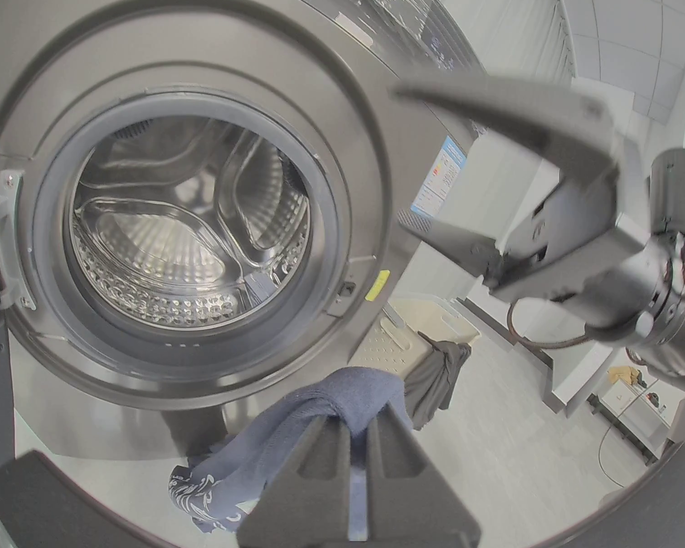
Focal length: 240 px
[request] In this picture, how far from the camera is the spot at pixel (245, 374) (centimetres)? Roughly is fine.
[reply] ~31 centimetres
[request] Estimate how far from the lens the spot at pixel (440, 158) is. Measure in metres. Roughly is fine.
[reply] ~0.27 metres
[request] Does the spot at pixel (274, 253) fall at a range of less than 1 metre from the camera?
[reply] yes
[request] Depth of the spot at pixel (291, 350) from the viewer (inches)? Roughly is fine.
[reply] ~13 inches
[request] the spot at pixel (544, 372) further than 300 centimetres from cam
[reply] no
